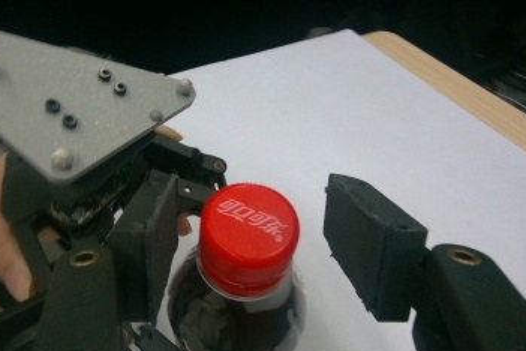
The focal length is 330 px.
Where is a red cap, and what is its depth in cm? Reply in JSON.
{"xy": [248, 234], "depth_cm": 8.7}
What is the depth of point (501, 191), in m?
0.342
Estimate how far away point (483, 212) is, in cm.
32.6
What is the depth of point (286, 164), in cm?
37.1
